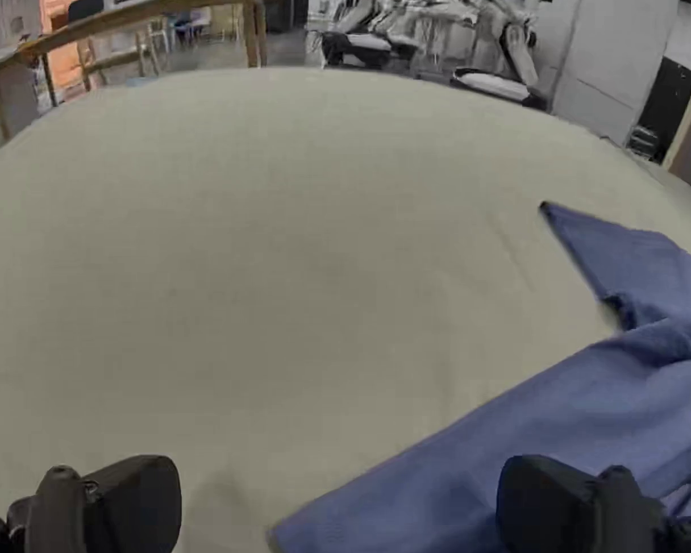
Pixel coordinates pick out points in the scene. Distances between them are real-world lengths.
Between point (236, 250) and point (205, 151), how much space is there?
166 mm

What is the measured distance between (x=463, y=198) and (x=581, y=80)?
3222 millimetres

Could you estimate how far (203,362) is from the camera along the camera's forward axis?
0.422 feet

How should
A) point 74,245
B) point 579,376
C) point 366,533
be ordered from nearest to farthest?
point 366,533
point 579,376
point 74,245

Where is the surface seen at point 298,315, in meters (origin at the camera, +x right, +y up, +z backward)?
(-0.022, -0.019, -0.152)

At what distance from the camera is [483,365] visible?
140 mm

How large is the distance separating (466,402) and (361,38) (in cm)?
359.8

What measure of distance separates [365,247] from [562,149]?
1.602 ft

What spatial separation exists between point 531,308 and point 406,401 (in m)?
0.102

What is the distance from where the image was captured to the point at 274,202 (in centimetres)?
22.1

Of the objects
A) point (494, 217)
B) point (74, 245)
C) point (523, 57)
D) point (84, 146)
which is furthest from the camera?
point (523, 57)

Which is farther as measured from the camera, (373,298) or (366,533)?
(373,298)

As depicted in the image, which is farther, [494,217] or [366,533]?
[494,217]

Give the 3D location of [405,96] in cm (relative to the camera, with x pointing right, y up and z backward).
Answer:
(10.6, 32.2, -51.5)

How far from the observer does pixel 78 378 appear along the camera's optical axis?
0.112 meters

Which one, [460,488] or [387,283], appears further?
[387,283]

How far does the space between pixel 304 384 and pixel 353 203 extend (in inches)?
5.55

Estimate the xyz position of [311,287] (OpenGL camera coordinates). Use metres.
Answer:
(-0.018, -0.005, -0.166)

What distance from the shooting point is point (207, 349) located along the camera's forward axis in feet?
0.437

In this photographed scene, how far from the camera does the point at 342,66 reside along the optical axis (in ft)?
9.691

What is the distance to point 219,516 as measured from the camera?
8.7 centimetres

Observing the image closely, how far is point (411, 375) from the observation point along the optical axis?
134 mm

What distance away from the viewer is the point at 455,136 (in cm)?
37.5
